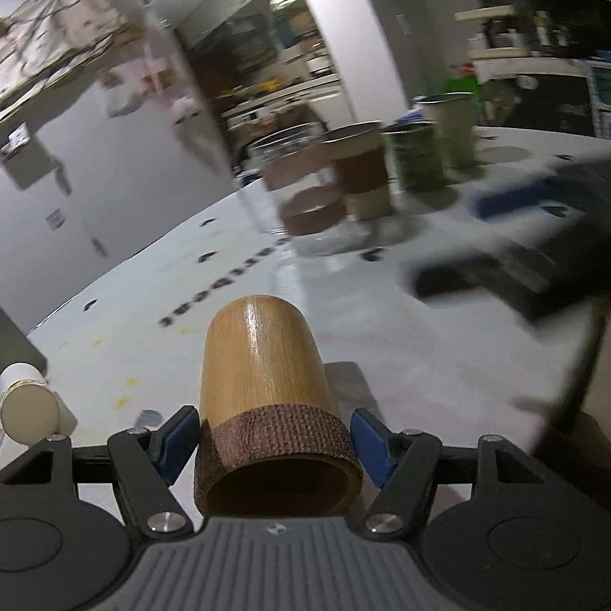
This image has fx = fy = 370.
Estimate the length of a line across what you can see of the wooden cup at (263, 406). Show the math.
Actual size: about 5.8 cm
Endpoints: (200, 406), (335, 406)
Size in the image = 335 - 200 = 135 px
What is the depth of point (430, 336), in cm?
22.7
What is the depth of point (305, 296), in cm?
32.1
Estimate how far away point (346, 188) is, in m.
0.375
